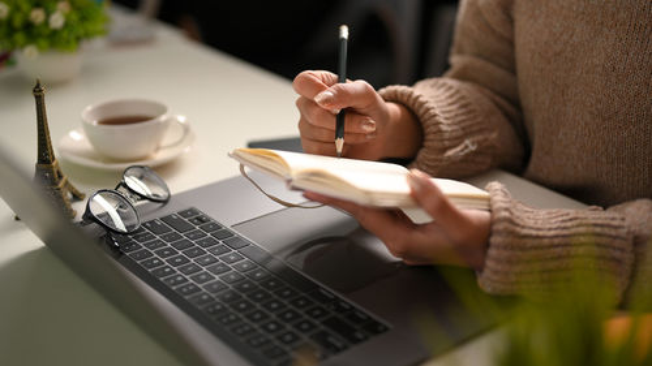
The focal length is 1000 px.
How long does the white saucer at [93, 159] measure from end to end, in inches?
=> 5.6 in, roughly.
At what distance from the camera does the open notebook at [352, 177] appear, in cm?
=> About 76.2 cm from the camera.
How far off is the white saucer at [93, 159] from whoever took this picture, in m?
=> 1.050 m from the camera.
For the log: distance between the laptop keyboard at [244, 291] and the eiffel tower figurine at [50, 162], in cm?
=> ~24.3 cm
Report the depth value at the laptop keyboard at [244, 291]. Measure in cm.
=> 78.8 cm, roughly.
